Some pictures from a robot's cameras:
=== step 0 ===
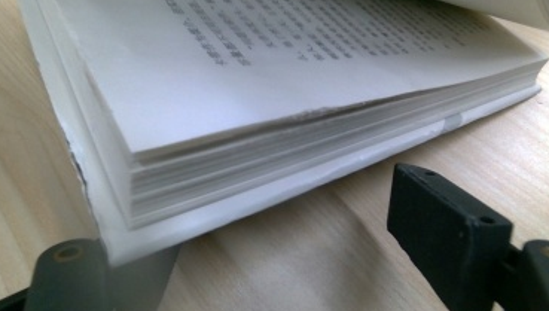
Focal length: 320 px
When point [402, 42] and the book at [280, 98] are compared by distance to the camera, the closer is the book at [280, 98].
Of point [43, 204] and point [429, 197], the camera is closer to point [429, 197].
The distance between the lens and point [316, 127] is 9.5 centimetres.
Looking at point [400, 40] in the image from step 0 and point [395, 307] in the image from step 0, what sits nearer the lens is point [395, 307] in the image from step 0.
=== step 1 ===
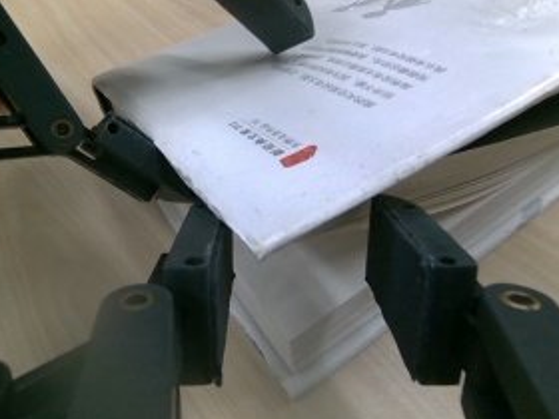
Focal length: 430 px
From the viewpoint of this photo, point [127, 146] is 11.3 centimetres away.
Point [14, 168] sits 20.1 centimetres from the camera.
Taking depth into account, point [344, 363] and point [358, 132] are 8.4 centimetres apart.
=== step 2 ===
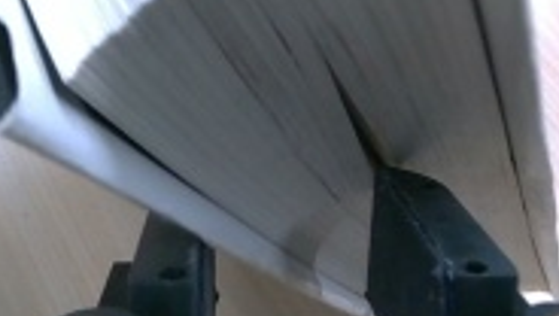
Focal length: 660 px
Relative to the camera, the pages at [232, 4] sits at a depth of 7.6 centimetres.
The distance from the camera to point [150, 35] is 7.5 centimetres.
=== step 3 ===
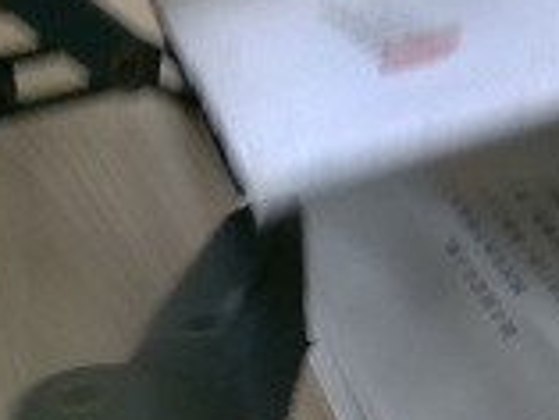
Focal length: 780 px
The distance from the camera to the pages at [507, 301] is 14.7 centimetres.
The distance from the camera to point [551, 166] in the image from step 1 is 17.8 centimetres.
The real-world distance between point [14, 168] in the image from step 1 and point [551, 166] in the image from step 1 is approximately 23.7 centimetres.
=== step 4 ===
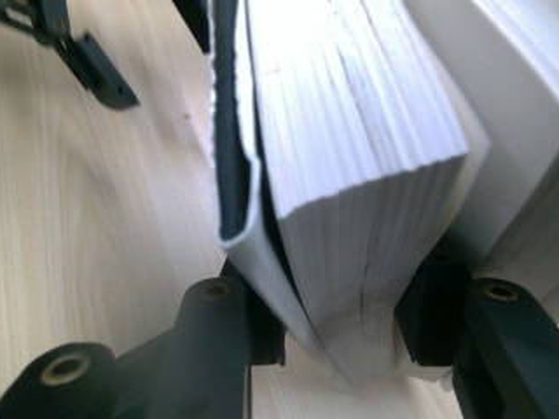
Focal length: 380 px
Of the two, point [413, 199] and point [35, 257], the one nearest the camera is point [413, 199].
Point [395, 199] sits 5.4 centimetres from the camera.
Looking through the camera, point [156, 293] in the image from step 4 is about 22.0 centimetres away.
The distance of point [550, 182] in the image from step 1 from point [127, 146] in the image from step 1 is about 17.0 centimetres.
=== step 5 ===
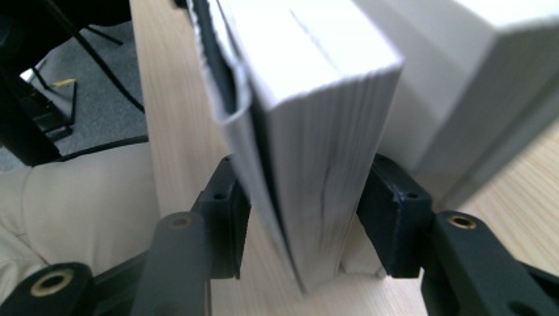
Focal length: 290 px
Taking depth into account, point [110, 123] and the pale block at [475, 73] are 146.1 centimetres apart.
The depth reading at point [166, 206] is 26.8 centimetres.
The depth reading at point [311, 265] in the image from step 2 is 14.6 centimetres.
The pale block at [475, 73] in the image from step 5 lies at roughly 7.4 centimetres from the camera.
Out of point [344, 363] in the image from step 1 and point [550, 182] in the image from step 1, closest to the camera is point [344, 363] in the image from step 1.
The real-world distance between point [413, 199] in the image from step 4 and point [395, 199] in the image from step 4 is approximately 0.3 centimetres.
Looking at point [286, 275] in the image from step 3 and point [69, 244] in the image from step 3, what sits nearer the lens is point [286, 275] in the image from step 3.
